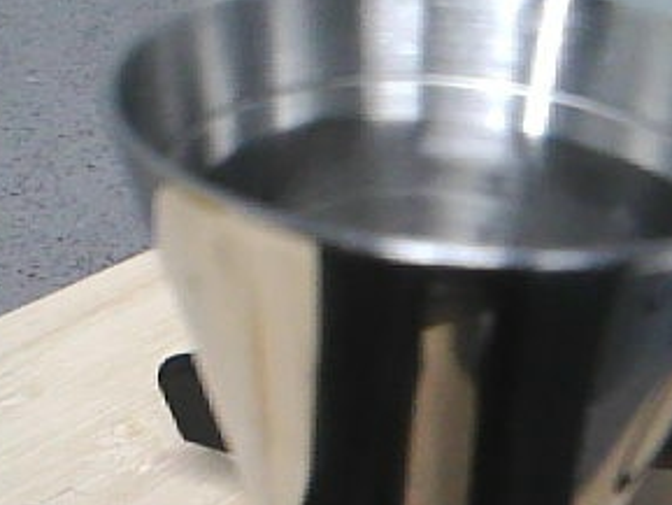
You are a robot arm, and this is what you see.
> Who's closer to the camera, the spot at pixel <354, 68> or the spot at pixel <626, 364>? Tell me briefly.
Going with the spot at pixel <626, 364>.
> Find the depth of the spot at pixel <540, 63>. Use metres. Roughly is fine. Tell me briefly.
Maybe 0.10 m.
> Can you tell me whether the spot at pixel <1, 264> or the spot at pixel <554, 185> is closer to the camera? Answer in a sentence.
It looks like the spot at pixel <554, 185> is nearer.
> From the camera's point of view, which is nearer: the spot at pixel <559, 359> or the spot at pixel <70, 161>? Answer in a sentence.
The spot at pixel <559, 359> is closest.
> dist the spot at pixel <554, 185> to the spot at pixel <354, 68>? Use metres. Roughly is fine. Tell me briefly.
Looks like 0.02 m.
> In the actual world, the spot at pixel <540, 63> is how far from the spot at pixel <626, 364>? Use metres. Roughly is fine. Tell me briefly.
Around 0.04 m.
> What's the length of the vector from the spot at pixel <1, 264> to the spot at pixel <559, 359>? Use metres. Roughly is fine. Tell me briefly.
~0.33 m
